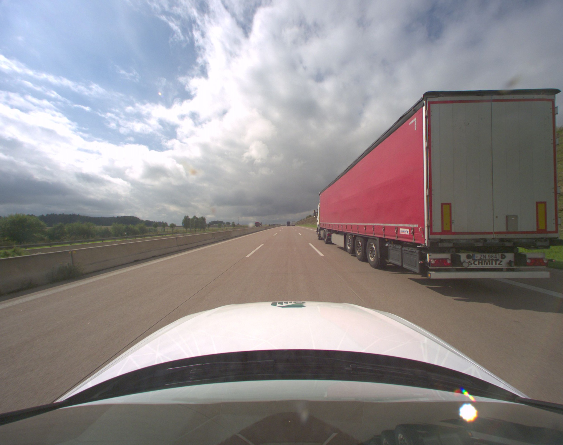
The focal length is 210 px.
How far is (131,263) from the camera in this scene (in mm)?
8496

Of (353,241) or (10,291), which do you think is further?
(353,241)

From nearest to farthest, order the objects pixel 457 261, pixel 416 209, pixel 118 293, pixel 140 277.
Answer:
pixel 457 261, pixel 416 209, pixel 118 293, pixel 140 277

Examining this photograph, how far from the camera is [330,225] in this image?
13.4 m

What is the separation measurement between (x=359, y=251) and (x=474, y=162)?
543cm

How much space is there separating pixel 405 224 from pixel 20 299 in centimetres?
863

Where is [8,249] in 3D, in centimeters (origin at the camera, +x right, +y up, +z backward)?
(-790, -80, -600)

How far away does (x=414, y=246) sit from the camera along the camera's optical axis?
502cm

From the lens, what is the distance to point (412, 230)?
4651 millimetres

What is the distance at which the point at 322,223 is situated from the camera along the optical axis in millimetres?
16169

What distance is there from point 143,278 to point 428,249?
7.46 m

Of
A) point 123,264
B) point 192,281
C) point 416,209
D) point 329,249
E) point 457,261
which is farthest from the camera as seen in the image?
point 329,249

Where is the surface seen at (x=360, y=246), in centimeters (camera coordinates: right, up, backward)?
(290, -98, -816)

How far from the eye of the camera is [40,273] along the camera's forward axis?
569 cm

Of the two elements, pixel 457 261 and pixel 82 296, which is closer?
pixel 457 261

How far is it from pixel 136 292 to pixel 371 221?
22.2 feet

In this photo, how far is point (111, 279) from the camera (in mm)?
5997

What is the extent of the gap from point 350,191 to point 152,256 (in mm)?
9760

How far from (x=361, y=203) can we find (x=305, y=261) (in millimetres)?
3025

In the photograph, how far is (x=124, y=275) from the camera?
6520mm

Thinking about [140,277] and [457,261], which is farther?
[140,277]

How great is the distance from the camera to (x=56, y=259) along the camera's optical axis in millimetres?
6115

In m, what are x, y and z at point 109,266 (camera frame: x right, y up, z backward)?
(-6.41, -1.63, -7.69)
